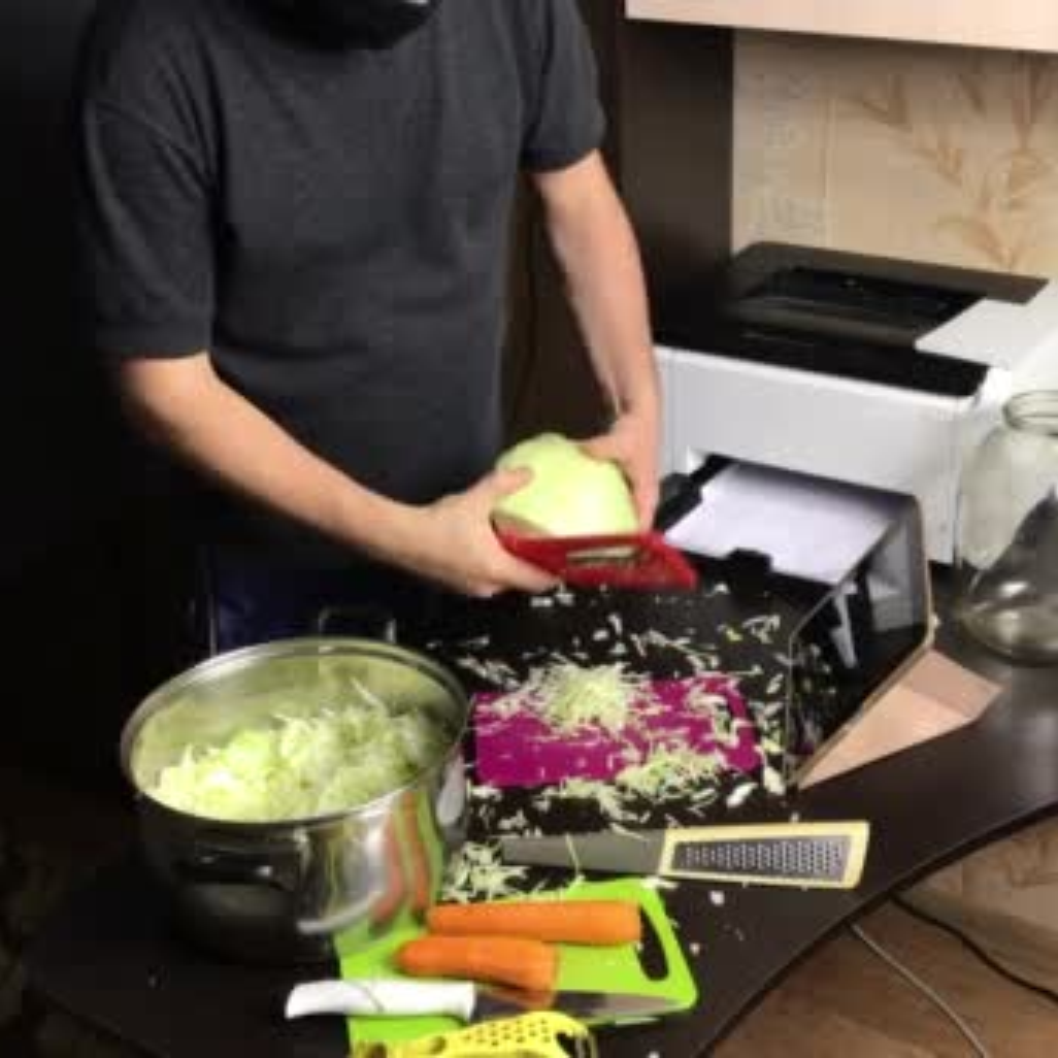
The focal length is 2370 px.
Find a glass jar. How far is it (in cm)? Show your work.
Pixel: (1040, 530)
Edge pixels: (1031, 660), (1050, 391)
Size in the image = √((1050 − 1031)² + (660 − 391)²) = 270 px
Real size ≈ 25.6 cm
Distance = focal length × real size ÷ size in the image = 2370 × 25.6 ÷ 270 = 224.7 cm
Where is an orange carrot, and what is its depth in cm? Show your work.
Pixel: (542, 920)
Edge pixels: (431, 920), (641, 923)
Size in the image = √((641 − 431)² + (923 − 920)²) = 210 px
Real size ≈ 15.2 cm
Distance = focal length × real size ÷ size in the image = 2370 × 15.2 ÷ 210 = 171.5 cm
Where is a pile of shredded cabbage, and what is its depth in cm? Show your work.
Pixel: (304, 765)
Edge pixels: (153, 796), (450, 734)
Size in the image = √((450 − 153)² + (796 − 734)²) = 303 px
Real size ≈ 22.5 cm
Distance = focal length × real size ÷ size in the image = 2370 × 22.5 ÷ 303 = 176.0 cm
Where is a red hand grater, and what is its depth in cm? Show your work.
Pixel: (607, 561)
Edge pixels: (502, 546), (694, 570)
Size in the image = √((694 − 502)² + (570 − 546)²) = 193 px
Real size ≈ 15.5 cm
Distance = focal length × real size ÷ size in the image = 2370 × 15.5 ÷ 193 = 190.3 cm
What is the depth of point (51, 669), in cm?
304.1
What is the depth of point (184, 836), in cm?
163.0
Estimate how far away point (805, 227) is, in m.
2.772
